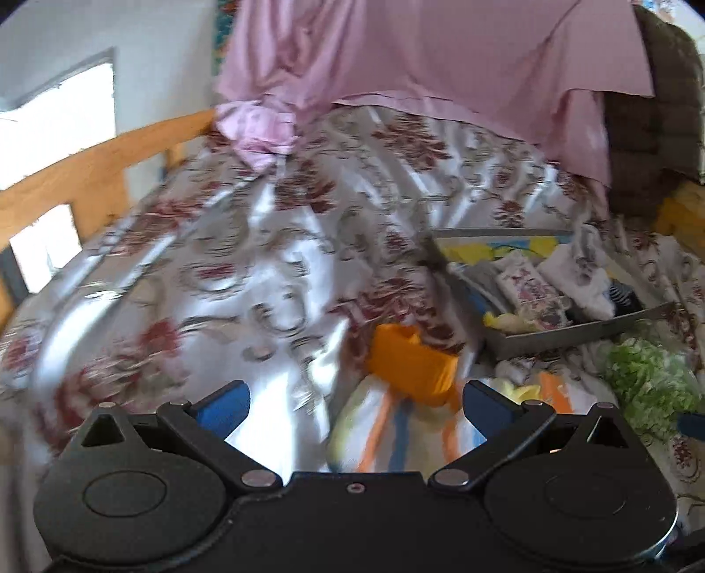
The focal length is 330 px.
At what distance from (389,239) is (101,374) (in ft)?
1.287

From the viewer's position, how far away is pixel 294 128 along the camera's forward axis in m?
0.685

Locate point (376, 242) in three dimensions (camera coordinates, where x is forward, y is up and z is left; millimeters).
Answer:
(458, 88, -27)

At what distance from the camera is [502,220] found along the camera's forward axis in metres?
0.525

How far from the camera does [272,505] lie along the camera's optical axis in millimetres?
53

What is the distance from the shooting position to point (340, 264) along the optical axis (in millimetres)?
424

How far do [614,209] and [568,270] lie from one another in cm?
53.6

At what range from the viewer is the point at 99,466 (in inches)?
1.98

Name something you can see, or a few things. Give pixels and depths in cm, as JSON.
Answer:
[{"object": "pink sheet", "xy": [441, 66], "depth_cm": 75.6}, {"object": "grey tray", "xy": [573, 331], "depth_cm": 31.8}, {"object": "wooden bed rail", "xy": [88, 176], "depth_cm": 29.8}]

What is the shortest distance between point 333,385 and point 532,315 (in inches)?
9.17

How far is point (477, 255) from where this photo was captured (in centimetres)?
50.4

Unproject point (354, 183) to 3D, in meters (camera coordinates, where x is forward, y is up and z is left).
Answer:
(0.514, 0.198, 0.003)

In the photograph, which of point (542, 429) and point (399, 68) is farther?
point (399, 68)

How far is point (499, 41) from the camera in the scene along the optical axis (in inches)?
27.43

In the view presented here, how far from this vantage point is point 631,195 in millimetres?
583

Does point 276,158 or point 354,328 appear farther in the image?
point 276,158

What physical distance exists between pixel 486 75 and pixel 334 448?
3.423 feet
